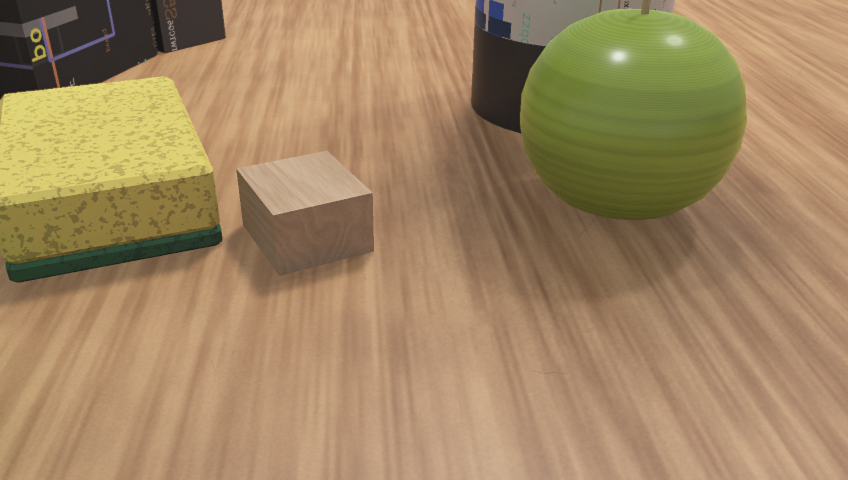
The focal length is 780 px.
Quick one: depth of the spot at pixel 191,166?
roughly 24.2 cm

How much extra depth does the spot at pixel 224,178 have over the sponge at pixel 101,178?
roughly 6.6 cm

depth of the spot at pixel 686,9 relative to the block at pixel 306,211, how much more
roughly 31.1 cm

